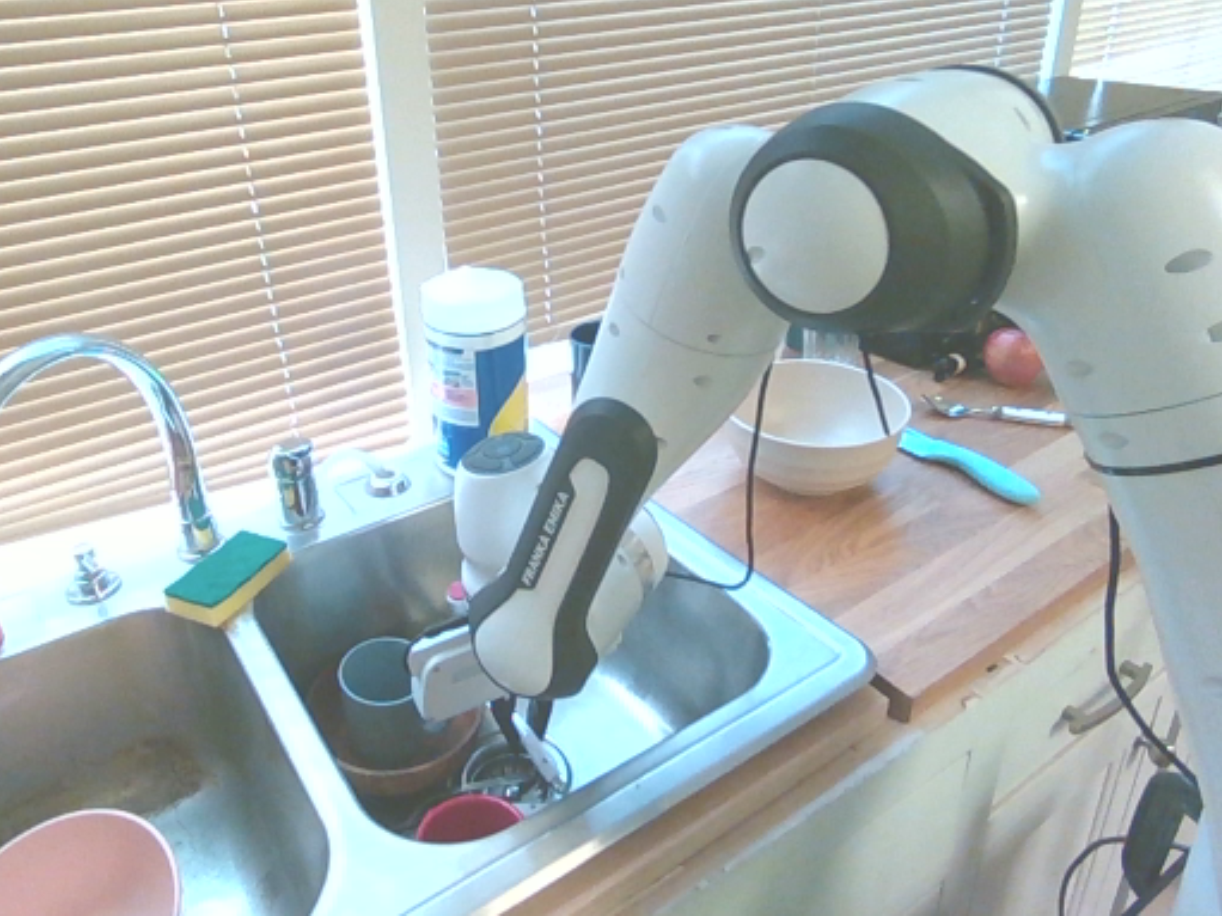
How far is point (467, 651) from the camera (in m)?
0.807
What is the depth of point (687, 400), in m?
0.566
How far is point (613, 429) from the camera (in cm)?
56.8
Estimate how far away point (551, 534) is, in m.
0.609
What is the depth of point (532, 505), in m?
0.734
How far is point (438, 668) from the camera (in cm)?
80.0
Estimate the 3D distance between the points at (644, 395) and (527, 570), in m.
0.150
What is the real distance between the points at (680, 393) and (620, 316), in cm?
5.9
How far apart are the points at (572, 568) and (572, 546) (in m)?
0.016
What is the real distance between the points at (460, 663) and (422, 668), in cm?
3.3
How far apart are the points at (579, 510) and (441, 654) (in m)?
0.279
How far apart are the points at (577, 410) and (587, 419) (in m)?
0.015
